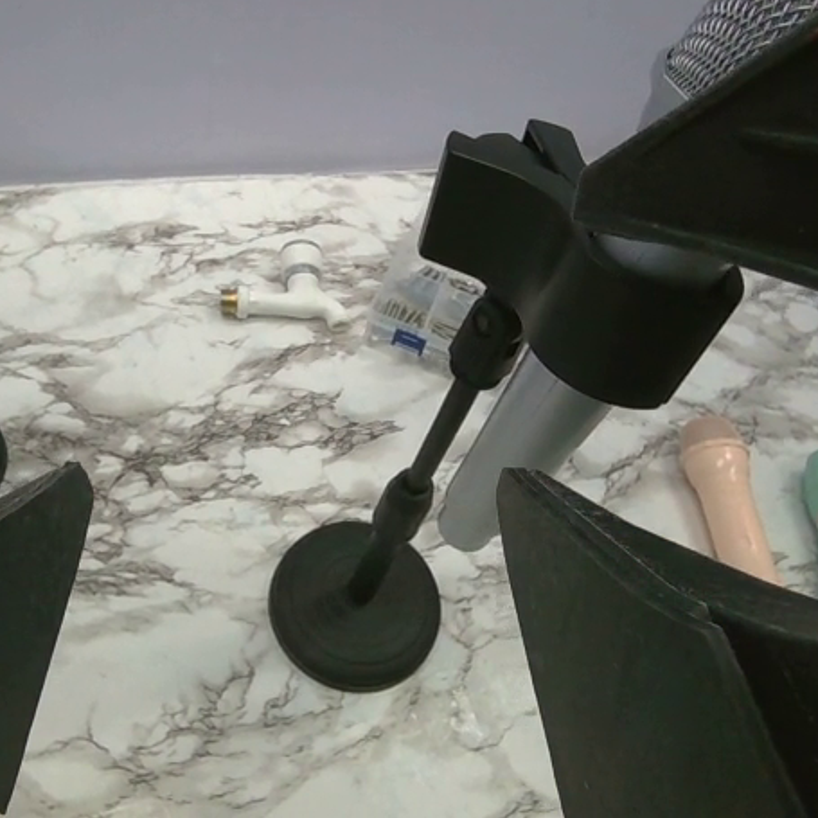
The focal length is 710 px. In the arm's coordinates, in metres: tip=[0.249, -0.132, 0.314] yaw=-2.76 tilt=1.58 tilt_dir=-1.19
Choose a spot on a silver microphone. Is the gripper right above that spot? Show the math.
Silver microphone: pixel (542, 417)
Spot straight below the gripper: (222, 790)
Offset right in the picture ≈ 0.081 m
Offset up in the picture ≈ 0.058 m
Picture right, in the arm's axes = (cos(yaw), sin(yaw)) = (cos(-2.76), sin(-2.76)) = (-0.928, -0.372)
Picture up, in the arm's axes = (-sin(yaw), cos(yaw)) = (0.372, -0.928)
Move = offset right * picture right + offset up * picture up = 0.081 * (-0.928, -0.372) + 0.058 * (0.372, -0.928) = (-0.054, -0.084) m
Goal = tip + move = (0.249, -0.132) + (-0.054, -0.084) = (0.195, -0.216) m
Distance to move = sqrt((-0.054)^2 + (-0.084)^2) = 0.100 m
Lined up (within 0.02 m)? 0.100 >= 0.02, so no
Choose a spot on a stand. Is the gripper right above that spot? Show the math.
Stand: pixel (353, 595)
Spot straight below the gripper: (222, 790)
Offset right in the picture ≈ 0.069 m
Offset up in the picture ≈ 0.105 m
Picture right, in the arm's axes = (cos(yaw), sin(yaw)) = (cos(-2.76), sin(-2.76)) = (-0.928, -0.372)
Picture up, in the arm's axes = (-sin(yaw), cos(yaw)) = (0.372, -0.928)
Move = offset right * picture right + offset up * picture up = 0.069 * (-0.928, -0.372) + 0.105 * (0.372, -0.928) = (-0.025, -0.123) m
Goal = tip + move = (0.249, -0.132) + (-0.025, -0.123) = (0.224, -0.255) m
Distance to move = sqrt((-0.025)^2 + (-0.123)^2) = 0.126 m
Lined up (within 0.02 m)? 0.126 >= 0.02, so no
